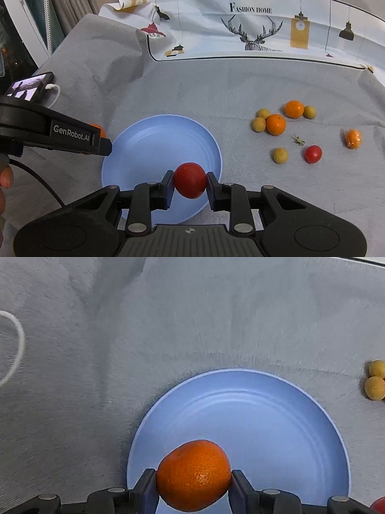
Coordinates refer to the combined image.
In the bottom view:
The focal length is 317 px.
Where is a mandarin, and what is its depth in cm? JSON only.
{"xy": [194, 475], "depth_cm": 12.9}
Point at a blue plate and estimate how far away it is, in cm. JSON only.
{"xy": [247, 414], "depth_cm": 29.7}
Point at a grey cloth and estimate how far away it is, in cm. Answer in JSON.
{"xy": [204, 308], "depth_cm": 35.6}
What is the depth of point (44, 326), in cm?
21.6
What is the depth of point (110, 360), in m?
0.30
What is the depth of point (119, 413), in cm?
28.4
